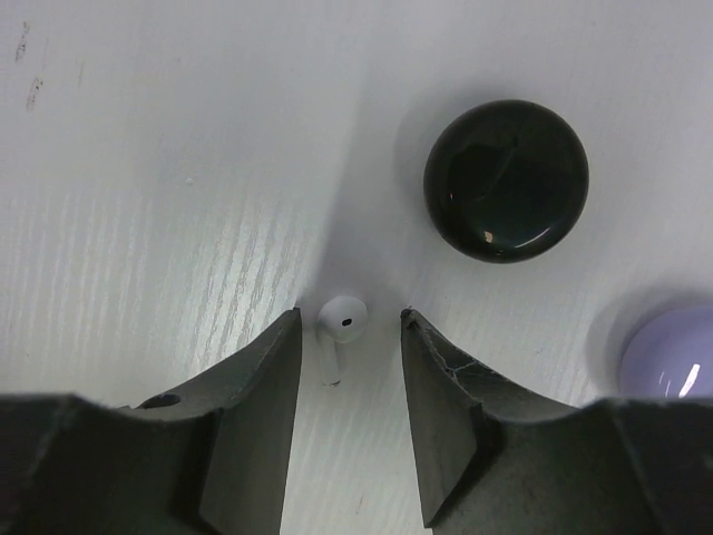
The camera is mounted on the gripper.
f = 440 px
Input: I want the one farther from the camera, the black disc near (506,183) or the white earbud near (342,318). Tell me briefly.
Output: Looks like the white earbud.
Input: Compared to 12 cm, is the black disc near (506,183) wider? (yes/no)
Output: No.
